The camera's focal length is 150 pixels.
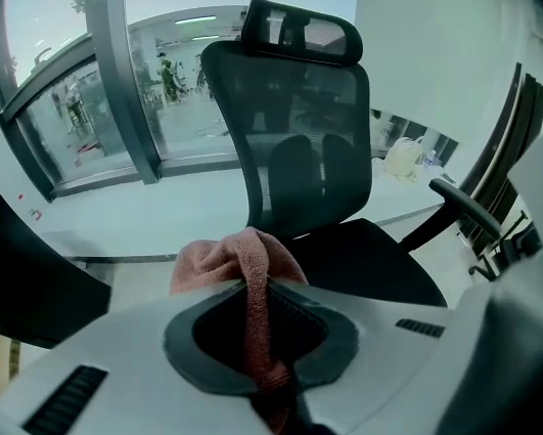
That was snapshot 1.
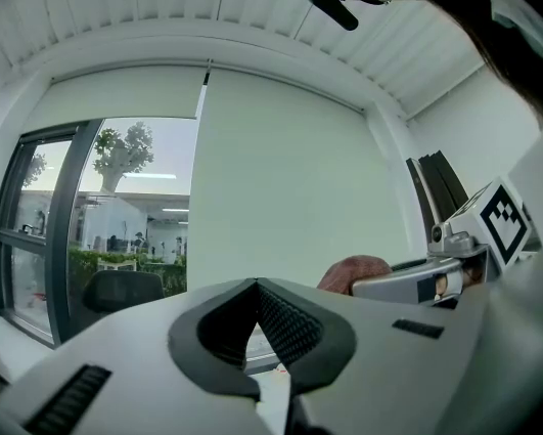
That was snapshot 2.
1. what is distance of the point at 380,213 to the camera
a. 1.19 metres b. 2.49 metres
a.
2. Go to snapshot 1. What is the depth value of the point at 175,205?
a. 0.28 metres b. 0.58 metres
b.
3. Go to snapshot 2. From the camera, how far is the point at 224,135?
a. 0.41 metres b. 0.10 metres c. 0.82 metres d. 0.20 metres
c.
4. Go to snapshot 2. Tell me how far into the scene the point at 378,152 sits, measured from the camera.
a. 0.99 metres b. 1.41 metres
b.
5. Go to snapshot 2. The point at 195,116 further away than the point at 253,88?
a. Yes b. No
b.
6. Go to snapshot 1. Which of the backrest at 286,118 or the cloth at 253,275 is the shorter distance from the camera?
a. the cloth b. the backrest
a.
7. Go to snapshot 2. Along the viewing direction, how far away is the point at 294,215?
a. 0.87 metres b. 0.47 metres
a.
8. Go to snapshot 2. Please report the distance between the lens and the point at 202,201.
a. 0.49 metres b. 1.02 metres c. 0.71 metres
c.
